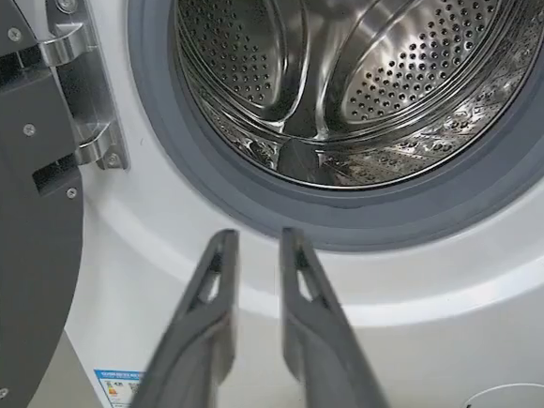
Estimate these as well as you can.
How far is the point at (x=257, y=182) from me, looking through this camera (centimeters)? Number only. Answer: 45
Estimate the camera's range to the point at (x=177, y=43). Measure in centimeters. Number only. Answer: 34
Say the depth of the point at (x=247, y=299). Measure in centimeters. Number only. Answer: 45
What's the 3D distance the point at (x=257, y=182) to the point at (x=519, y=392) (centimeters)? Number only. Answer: 37
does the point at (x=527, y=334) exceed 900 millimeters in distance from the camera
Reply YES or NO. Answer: NO
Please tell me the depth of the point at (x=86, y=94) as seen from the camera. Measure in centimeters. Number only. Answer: 34
